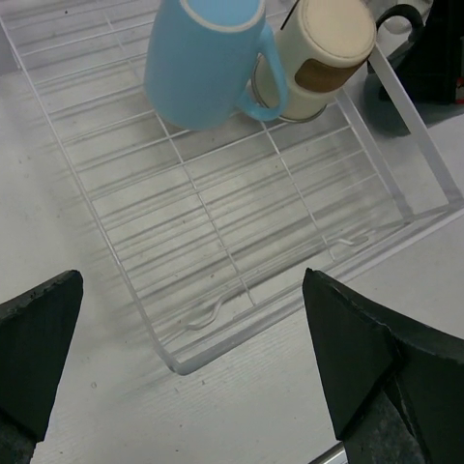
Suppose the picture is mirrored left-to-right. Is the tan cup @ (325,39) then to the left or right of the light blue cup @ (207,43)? left
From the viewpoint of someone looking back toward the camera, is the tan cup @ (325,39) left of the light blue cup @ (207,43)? yes
